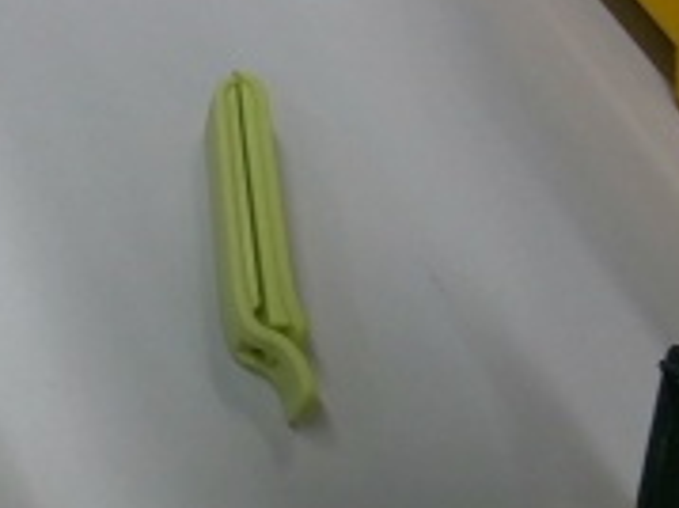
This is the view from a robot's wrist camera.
pixel of the green clip: [256, 244]
sensor-to-pixel [77, 104] distance: 16.1 centimetres
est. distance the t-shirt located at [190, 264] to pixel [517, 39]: Not visible
